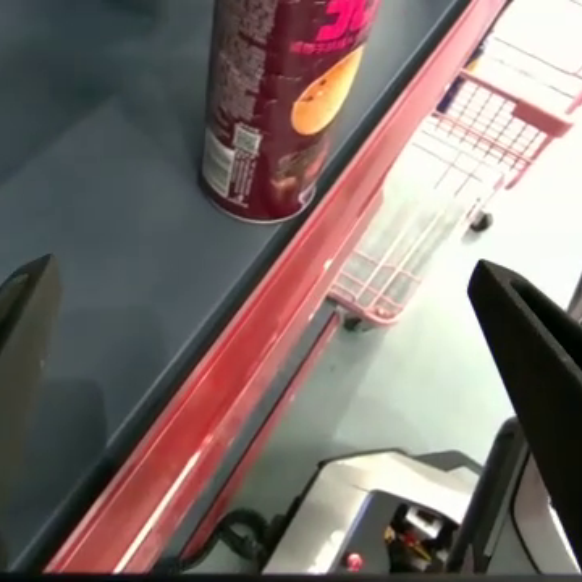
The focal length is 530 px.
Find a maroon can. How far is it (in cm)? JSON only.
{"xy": [288, 42], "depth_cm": 19.6}
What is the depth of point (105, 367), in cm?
23.3
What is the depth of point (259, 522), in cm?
103.9
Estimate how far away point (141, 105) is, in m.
0.31
